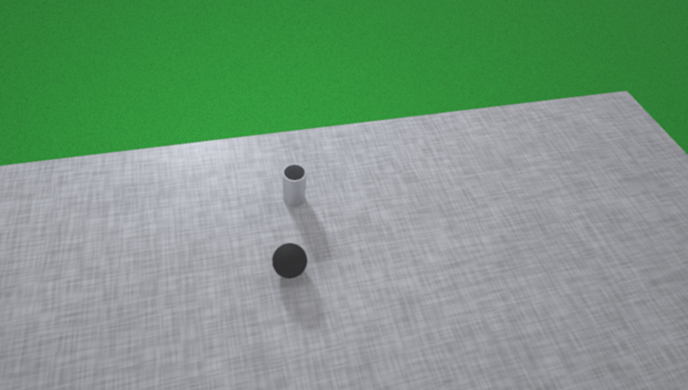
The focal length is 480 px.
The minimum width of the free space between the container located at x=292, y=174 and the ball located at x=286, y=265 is 8 centimetres.
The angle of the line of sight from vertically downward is 39°.
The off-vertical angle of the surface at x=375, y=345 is 90°.
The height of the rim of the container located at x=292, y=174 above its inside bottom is 5 centimetres.
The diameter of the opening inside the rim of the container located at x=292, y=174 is 3 centimetres.
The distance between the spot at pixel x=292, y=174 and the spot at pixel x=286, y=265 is 14 centimetres.
